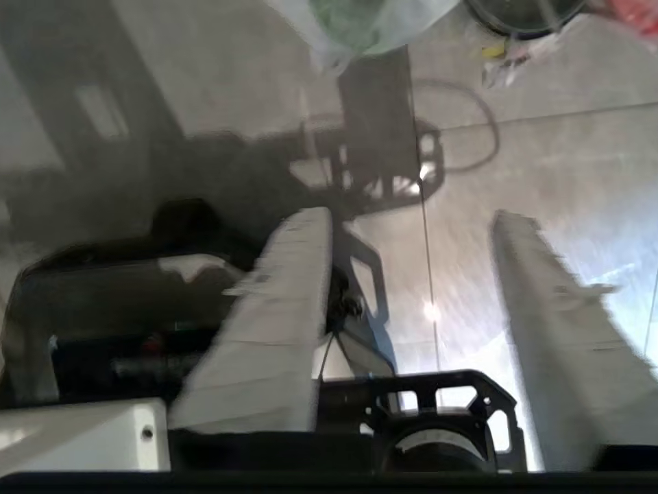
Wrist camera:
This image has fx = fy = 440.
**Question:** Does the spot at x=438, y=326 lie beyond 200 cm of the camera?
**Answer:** No

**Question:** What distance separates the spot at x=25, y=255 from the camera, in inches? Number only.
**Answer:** 33.6

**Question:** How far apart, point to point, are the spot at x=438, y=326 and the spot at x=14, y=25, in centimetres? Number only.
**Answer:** 82.6

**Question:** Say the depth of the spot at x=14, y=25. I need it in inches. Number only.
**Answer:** 27.0

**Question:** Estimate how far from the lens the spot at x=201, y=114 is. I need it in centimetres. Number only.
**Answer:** 70.7

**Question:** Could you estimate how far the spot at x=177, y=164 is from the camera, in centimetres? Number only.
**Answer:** 74.6

